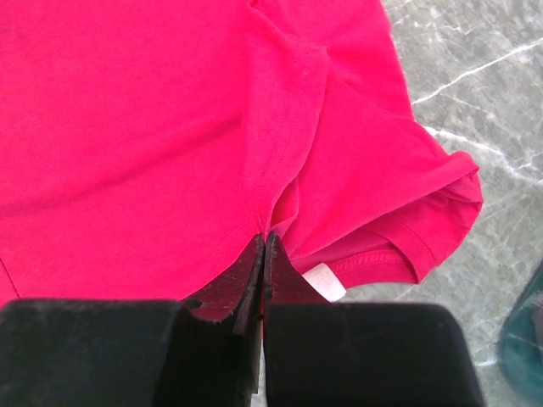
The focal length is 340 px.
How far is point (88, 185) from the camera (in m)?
0.22
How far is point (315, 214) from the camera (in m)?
0.21
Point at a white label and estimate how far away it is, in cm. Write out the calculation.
Pixel: (321, 277)
Edge pixels: (313, 268), (340, 298)
Span in pixels = √((340 - 313)² + (298 - 268)²) = 40 px
True span ≈ 3.0 cm
Depth = focal length · true span / span in pixels = 340 · 3.0 / 40 = 25.5 cm
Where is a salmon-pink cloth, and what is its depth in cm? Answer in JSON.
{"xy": [174, 129], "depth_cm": 22.6}
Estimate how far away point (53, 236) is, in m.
0.21
